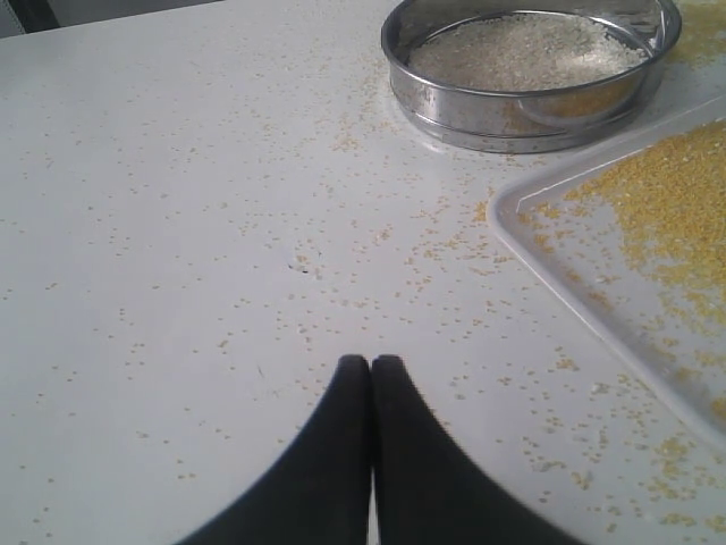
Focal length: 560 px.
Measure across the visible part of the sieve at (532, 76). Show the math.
True span ≈ 17.8 cm
Edge pixels: (390, 76), (661, 76)
Apparent span = 661 - 390 = 271 px
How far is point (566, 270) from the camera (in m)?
0.296
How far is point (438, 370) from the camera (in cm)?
26.7
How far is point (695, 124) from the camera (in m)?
0.365
